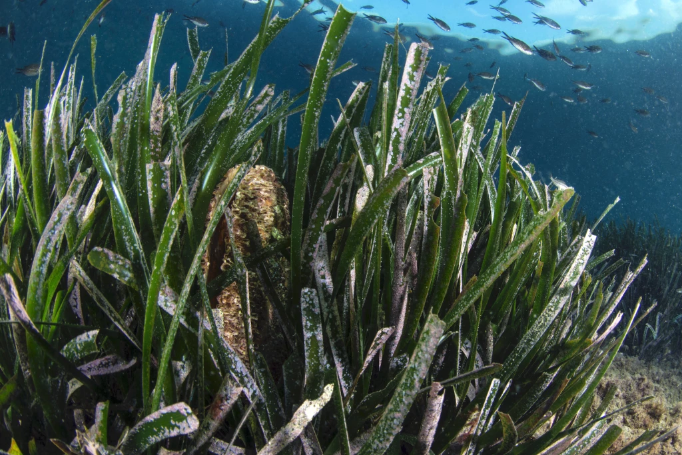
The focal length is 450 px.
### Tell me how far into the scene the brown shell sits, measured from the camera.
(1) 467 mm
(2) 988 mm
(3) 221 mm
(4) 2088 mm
1

